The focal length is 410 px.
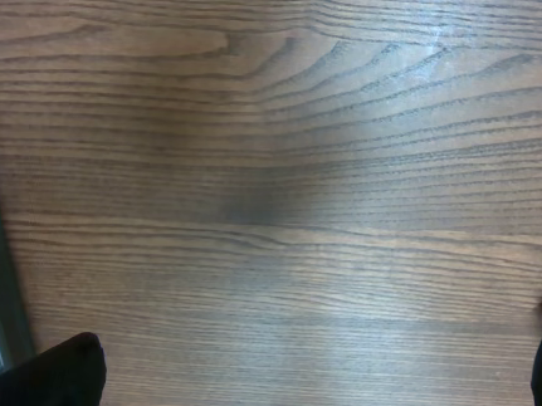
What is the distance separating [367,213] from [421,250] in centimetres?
4.9

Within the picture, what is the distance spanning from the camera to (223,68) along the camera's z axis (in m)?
0.258

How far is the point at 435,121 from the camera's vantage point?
0.254 m

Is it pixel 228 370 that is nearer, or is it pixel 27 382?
pixel 27 382

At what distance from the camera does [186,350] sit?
1.070 ft

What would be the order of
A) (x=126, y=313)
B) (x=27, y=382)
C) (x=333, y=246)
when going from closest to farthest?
(x=27, y=382)
(x=333, y=246)
(x=126, y=313)

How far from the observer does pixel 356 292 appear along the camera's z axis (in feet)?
0.974

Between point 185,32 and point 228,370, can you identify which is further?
point 228,370

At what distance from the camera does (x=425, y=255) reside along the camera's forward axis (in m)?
0.283

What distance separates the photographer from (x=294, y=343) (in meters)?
0.315

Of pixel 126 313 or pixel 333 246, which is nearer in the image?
pixel 333 246

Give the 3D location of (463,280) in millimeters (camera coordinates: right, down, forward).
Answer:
(141, 57, 286)

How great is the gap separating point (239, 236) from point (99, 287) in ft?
0.375

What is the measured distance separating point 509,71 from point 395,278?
0.157 metres

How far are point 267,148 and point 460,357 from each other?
22.2 cm

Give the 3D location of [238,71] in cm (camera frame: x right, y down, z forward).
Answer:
(-1.9, -8.2, 25.8)

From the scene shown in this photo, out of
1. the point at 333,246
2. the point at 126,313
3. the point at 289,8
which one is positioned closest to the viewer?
the point at 289,8

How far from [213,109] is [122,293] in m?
0.155

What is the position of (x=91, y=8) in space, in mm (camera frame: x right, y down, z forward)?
(-106, -116, 256)

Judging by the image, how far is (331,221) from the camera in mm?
282

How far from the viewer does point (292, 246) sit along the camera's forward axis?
0.291 m

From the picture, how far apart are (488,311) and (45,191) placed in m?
0.330

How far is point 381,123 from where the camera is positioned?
258 millimetres
